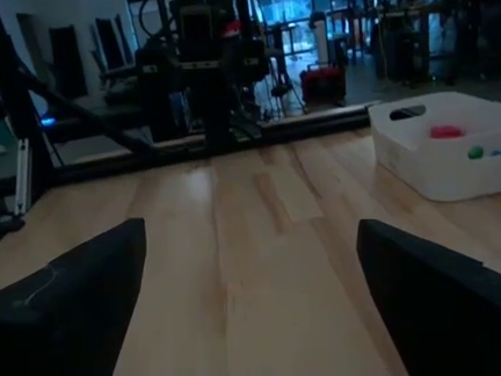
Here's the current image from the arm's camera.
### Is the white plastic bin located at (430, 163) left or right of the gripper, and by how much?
From here, 23.0 cm right.

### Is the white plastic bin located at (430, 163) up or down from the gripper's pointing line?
It's down.

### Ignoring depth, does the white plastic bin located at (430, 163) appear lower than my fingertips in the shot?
No.

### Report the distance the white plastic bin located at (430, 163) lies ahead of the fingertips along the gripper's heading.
Estimated 31.0 cm.

